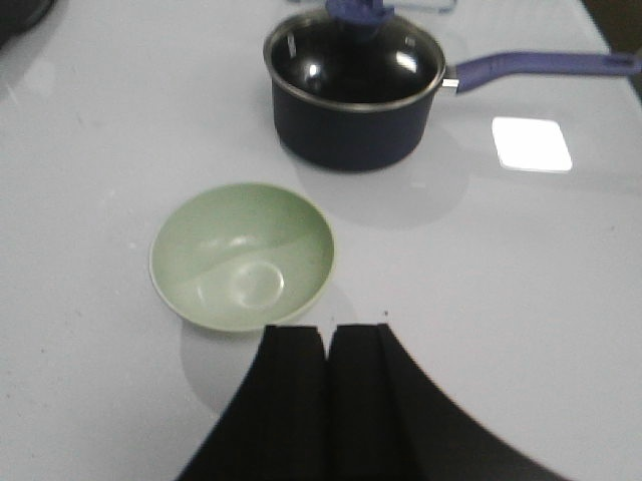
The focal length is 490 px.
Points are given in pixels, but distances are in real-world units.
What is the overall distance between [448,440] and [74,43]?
66.9 centimetres

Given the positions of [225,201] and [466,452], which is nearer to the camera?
[466,452]

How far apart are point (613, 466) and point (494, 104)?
1.276ft

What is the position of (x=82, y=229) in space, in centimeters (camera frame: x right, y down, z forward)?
(-20.5, 0.1, 43.4)

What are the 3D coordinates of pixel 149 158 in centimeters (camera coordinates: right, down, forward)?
(-16.7, -7.0, 49.3)

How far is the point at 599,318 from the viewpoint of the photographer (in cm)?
40.6

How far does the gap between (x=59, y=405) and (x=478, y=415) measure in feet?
0.956

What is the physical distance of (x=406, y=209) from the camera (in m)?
0.470

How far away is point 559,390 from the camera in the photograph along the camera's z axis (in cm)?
36.7

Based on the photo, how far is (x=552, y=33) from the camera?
685 millimetres

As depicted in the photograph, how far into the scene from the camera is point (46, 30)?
62.0 centimetres

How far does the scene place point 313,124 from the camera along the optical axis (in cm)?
45.1

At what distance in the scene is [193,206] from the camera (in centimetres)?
39.9

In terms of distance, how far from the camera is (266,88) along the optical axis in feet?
1.884

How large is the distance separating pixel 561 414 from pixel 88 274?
377mm

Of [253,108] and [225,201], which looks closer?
[225,201]

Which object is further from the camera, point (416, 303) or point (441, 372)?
point (416, 303)

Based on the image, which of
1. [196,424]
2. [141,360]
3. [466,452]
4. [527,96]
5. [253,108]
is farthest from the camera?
[527,96]

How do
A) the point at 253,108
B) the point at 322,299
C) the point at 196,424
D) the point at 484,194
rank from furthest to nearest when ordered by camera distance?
the point at 253,108, the point at 484,194, the point at 322,299, the point at 196,424

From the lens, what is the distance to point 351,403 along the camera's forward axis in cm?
9.0

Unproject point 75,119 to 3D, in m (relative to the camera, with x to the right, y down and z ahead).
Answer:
(-0.253, -0.114, 0.522)

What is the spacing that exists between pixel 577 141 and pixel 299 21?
324mm

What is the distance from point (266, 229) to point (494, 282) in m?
0.201
